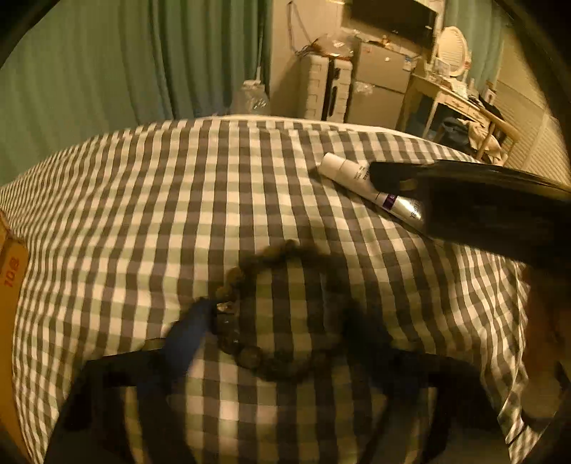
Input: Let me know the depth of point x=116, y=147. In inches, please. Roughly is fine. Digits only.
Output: 6
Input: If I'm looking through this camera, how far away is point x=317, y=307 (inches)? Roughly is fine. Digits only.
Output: 4
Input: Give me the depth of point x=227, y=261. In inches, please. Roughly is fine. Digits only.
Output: 4
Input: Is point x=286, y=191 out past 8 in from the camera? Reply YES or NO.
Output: NO
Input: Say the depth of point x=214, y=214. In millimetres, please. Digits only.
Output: 129
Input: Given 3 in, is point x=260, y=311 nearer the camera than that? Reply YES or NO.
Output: NO
